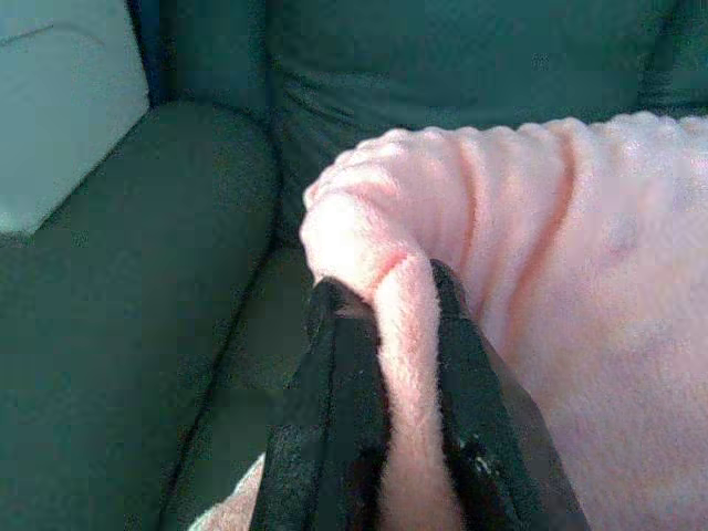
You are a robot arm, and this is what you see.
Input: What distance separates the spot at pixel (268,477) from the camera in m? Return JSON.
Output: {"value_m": 0.060}
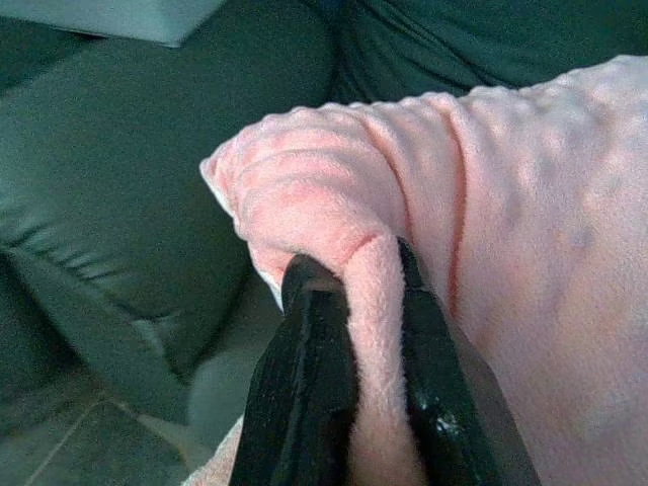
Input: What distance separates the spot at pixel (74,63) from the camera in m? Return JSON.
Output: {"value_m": 0.347}
